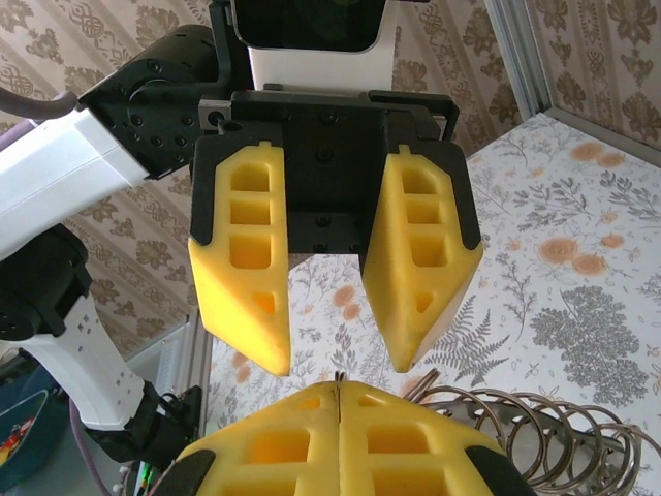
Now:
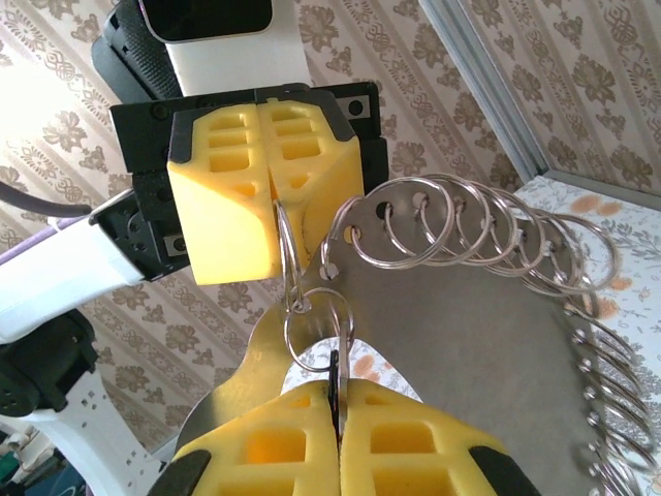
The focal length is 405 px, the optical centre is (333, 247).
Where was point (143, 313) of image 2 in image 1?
[110, 226]
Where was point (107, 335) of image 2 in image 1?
hidden
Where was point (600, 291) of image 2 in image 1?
[591, 247]
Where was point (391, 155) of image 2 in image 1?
[392, 75]
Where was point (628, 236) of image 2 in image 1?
[627, 192]
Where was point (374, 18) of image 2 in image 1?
out of view
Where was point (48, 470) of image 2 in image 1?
[14, 368]
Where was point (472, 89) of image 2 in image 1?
[488, 5]
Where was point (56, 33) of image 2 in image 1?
out of view
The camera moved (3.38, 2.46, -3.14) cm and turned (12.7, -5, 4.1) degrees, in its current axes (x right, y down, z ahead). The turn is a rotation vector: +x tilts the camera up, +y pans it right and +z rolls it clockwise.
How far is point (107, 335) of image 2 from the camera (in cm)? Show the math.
In image 1: hidden, so can't triangulate
Depth by eye ≈ 78.8 cm
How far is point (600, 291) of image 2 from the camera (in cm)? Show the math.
In image 1: (591, 247)
Lens distortion: small
With the camera's turn undone = (591, 247) rotated by (-12.7, 5, -4.1) degrees = (653, 320)
Disparity in x = 653 − 600 = 53 px
Pixels from centre = 653 − 333 = 320 px
Depth = (focal length × move right − pixels from centre × move ahead) / disparity = (405 × 3.38 − 320 × (-3.14)) / 53 = (1368.9 − (-1004.8)) / 53 = 2373.7 / 53 = 44.8 cm
